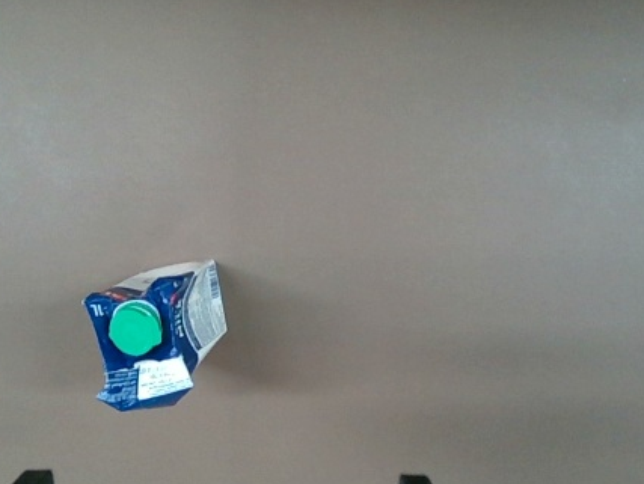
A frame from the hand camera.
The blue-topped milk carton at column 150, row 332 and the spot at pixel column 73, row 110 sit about 11 inches from each other.
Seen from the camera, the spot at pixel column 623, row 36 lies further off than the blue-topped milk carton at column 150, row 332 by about 9 inches.
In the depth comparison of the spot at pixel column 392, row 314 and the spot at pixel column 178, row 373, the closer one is the spot at pixel column 178, row 373.
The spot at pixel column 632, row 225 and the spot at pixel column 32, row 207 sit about 22 inches from each other.
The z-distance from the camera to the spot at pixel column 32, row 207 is 21 inches.
